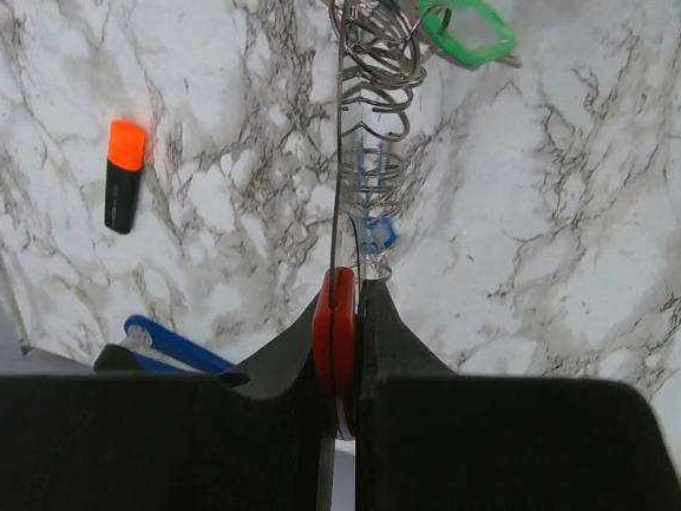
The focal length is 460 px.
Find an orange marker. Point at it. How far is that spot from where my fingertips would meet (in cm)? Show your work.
Where the fingertips would meet: pixel (353, 291), depth ~ 14.9 cm
Orange marker: pixel (126, 136), depth ~ 34.9 cm
Ahead = object depth - fingertip depth = 34.9 - 14.9 = 20.0 cm
Right of the fingertips ~ -18.2 cm
Down from the fingertips ~ -9.3 cm
Straight-line distance = sqrt(ahead**2 + right**2 + down**2) = sqrt(20.0**2 + (-18.2)**2 + (-9.3)**2) = 28.6 cm
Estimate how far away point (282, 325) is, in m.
0.425
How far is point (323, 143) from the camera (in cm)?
32.8
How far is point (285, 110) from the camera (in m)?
0.324
